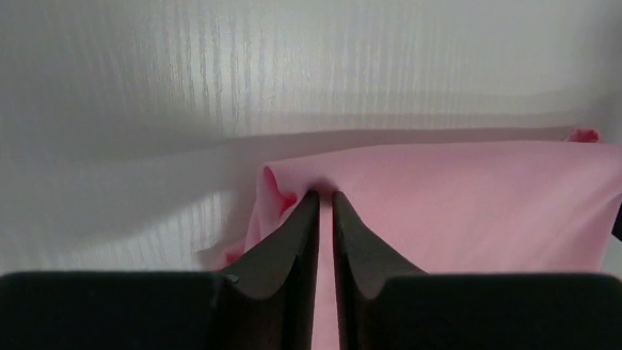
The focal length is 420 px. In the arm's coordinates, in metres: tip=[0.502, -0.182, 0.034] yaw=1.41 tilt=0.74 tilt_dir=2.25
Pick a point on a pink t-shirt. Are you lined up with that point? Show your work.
Pink t-shirt: pixel (465, 206)
Where the gripper would land, going straight down: (314, 190)
Error right in the picture ≈ 0.080 m
Error up in the picture ≈ -0.026 m
Picture right, in the arm's axes = (cos(yaw), sin(yaw)) = (cos(1.41), sin(1.41)) = (0.160, 0.987)
Picture up, in the arm's axes = (-sin(yaw), cos(yaw)) = (-0.987, 0.160)
Move = error right * picture right + error up * picture up = 0.080 * (0.160, 0.987) + (-0.026) * (-0.987, 0.160) = (0.038, 0.075) m
Goal = tip + move = (0.502, -0.182) + (0.038, 0.075) = (0.540, -0.107) m
Length of the move = sqrt(0.038^2 + 0.075^2) = 0.084 m
Lined up (within 0.02 m)? 0.084 >= 0.02, so no
